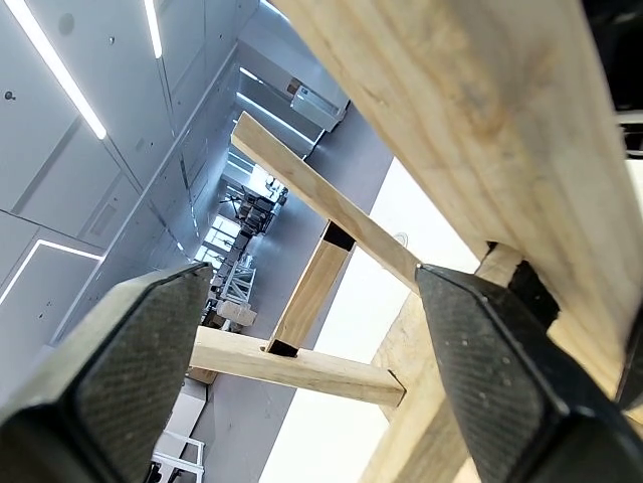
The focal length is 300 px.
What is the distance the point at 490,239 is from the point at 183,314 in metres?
0.091

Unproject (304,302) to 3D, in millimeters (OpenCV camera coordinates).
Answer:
(-13, 35, 237)

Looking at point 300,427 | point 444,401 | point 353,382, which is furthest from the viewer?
point 300,427

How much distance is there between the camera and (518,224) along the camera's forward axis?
3.03 inches

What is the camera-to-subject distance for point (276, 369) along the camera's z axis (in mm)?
220

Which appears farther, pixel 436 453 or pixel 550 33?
pixel 436 453

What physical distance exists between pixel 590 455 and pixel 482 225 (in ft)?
0.196

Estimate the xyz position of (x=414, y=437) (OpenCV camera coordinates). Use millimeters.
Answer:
(27, 52, 87)

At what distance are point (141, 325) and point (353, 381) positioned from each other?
0.207 m

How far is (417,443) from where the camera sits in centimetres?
8.6

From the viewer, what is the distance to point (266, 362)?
8.55 inches

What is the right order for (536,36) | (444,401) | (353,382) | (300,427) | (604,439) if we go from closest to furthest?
(604,439) < (536,36) < (444,401) < (353,382) < (300,427)

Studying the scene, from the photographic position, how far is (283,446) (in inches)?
17.32

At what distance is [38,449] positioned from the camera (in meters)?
0.041

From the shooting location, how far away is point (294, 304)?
23.5 cm

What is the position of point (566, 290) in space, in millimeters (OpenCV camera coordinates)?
(68, 9, 85)

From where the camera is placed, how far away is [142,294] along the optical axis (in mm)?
66

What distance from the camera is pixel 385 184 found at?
1.815ft

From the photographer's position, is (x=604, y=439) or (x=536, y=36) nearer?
(x=604, y=439)

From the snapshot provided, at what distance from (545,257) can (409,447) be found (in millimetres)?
64

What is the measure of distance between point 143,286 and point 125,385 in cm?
2.2

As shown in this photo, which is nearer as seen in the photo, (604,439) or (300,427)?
(604,439)

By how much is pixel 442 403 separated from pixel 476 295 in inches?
1.45
